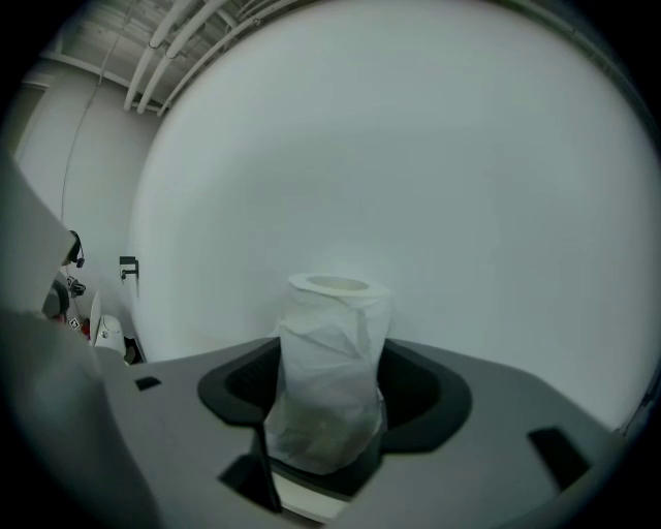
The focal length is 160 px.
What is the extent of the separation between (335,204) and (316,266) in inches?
2.08

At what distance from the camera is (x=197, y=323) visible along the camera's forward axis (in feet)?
0.674

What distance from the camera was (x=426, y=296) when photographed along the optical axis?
3.88 inches

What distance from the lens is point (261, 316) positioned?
0.149 meters

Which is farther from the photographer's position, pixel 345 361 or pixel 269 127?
pixel 269 127

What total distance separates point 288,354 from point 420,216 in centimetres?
12.3

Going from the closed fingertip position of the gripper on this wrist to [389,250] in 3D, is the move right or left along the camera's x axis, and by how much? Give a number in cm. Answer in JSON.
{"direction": "right", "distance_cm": 5.0}

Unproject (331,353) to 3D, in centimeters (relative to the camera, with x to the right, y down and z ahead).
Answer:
(0.0, 4.5, 7.2)

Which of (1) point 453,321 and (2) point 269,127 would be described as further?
(2) point 269,127

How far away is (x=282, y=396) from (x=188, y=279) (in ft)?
0.850

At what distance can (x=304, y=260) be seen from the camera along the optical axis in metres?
0.131

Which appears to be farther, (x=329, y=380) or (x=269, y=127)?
(x=269, y=127)

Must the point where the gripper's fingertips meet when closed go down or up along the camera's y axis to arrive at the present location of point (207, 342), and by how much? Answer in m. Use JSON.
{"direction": "down", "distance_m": 0.074}

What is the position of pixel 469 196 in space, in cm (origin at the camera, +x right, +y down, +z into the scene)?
(10.1, -4.9, 8.6)

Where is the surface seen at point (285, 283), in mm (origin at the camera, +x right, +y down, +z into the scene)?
(-41, 18, 138)

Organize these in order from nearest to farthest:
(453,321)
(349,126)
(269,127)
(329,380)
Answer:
(329,380) < (453,321) < (349,126) < (269,127)

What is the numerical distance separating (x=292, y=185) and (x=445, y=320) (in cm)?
17.0

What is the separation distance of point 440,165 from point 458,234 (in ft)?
0.176

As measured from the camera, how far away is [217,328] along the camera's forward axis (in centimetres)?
18.1

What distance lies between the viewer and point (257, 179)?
0.151 m

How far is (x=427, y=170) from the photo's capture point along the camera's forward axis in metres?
0.096

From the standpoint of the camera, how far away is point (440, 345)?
0.094 m

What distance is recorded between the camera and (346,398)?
7.1 cm

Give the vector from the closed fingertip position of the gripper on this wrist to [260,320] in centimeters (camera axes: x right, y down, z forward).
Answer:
(-6.6, 0.7, 4.3)

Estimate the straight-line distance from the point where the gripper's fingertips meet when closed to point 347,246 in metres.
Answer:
0.070

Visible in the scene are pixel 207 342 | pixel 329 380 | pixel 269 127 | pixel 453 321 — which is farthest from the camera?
pixel 207 342

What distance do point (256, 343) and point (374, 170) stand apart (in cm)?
14.4
